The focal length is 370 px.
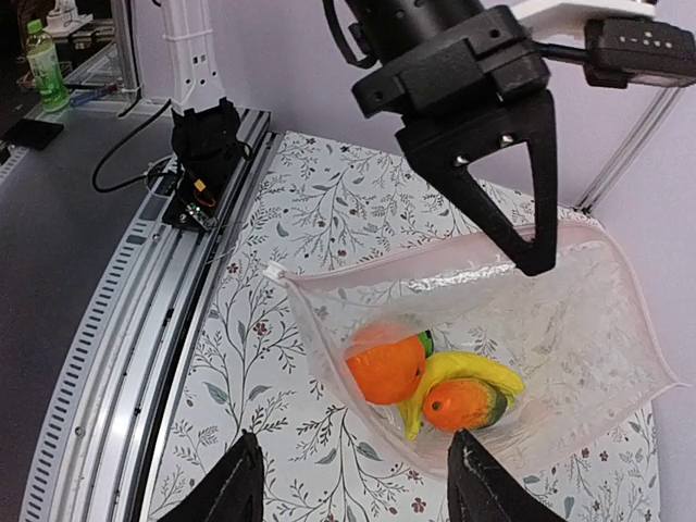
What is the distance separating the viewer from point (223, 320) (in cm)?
42.1

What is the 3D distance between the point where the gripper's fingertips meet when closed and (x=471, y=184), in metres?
0.11

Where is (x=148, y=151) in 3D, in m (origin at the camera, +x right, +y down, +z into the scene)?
(-0.349, -0.185, 0.560)

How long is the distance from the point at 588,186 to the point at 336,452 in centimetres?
76.4

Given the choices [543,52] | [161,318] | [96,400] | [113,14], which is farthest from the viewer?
[113,14]

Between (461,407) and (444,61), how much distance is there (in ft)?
0.92

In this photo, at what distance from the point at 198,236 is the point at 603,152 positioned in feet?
2.60

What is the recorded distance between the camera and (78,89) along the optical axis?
0.66 metres

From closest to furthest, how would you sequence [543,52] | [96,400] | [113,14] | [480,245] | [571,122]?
[543,52] < [480,245] < [96,400] < [113,14] < [571,122]

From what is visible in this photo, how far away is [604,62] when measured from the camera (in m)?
0.10

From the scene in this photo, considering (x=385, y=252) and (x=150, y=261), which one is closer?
(x=150, y=261)

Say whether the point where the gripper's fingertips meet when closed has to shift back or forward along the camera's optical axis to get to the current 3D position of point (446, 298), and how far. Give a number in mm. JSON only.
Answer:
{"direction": "forward", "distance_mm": 93}

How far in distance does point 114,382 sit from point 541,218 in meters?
0.43

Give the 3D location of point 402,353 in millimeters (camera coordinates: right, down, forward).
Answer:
(45, 80, 304)

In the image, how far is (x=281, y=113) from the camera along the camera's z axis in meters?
0.69

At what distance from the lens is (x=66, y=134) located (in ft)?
1.82

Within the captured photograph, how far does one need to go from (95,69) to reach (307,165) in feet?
2.25

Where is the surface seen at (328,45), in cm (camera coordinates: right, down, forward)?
(-3.5, -36.4, 56.1)

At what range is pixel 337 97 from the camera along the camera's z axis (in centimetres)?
64.3

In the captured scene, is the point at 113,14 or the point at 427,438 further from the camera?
the point at 113,14

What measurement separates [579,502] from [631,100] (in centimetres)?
70.2

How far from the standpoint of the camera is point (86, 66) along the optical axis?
72.2cm

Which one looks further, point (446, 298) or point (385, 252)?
point (385, 252)

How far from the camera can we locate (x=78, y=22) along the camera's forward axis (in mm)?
805

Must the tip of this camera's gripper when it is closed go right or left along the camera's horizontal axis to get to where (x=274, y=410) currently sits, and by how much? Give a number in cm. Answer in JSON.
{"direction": "left", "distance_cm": 8.2}

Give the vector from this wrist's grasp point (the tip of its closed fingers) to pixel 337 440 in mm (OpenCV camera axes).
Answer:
(-14, 143, 271)

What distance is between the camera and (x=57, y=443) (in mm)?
285
